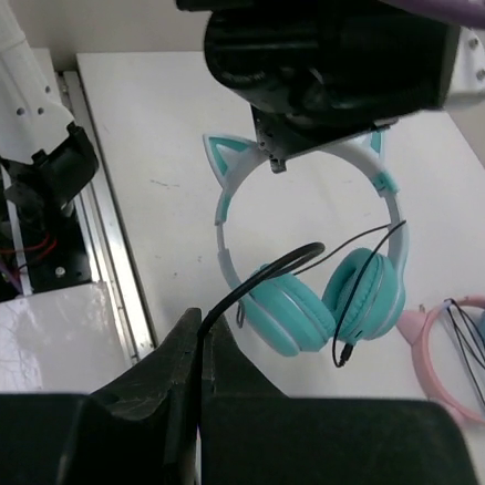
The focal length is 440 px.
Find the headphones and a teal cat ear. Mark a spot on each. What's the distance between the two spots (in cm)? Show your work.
Headphones: at (296, 321), depth ~ 35.2 cm
Teal cat ear: at (225, 150), depth ~ 38.3 cm
Gap across the image ~ 15.7 cm
Depth gap = 38.3 - 35.2 = 3.1 cm
Distance = sqrt(gap across the image**2 + depth gap**2) = sqrt(15.7**2 + 3.1**2) = 16.0 cm
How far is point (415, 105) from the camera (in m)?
0.200
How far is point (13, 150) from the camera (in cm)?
39.2
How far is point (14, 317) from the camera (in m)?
0.482
